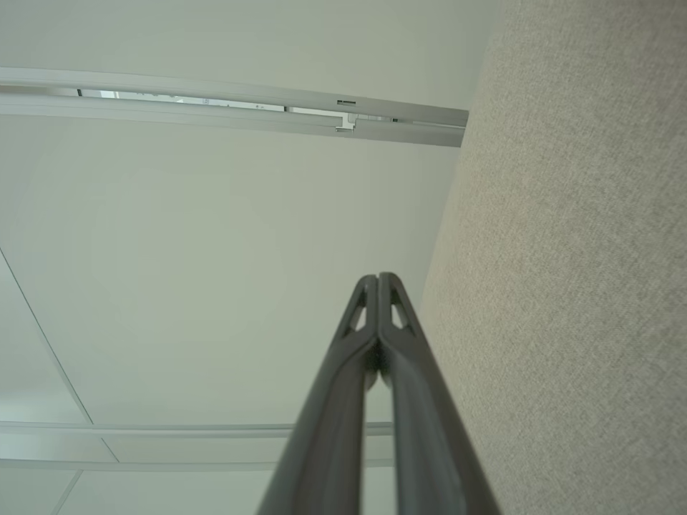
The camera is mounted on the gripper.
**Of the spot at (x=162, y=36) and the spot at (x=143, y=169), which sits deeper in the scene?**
spot at (x=143, y=169)

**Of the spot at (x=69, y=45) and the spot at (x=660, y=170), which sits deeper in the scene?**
spot at (x=69, y=45)

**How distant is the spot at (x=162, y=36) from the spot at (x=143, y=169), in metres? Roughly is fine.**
0.21

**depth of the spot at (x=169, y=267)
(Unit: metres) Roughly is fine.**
0.69

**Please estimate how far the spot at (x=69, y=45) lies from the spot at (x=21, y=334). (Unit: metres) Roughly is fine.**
0.57

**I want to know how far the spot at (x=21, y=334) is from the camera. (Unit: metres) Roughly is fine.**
0.73

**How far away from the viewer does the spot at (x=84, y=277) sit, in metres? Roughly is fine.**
0.68

